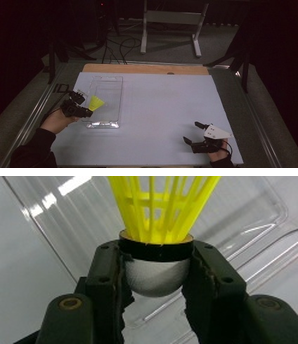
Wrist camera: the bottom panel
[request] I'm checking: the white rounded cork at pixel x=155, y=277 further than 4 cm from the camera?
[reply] Yes.
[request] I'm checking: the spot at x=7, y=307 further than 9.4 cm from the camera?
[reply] Yes.
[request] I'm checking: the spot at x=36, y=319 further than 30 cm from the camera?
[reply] No.
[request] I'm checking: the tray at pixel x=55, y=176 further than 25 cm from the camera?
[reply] No.
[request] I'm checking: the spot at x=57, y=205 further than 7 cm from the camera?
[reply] Yes.
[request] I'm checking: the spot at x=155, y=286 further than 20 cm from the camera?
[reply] No.
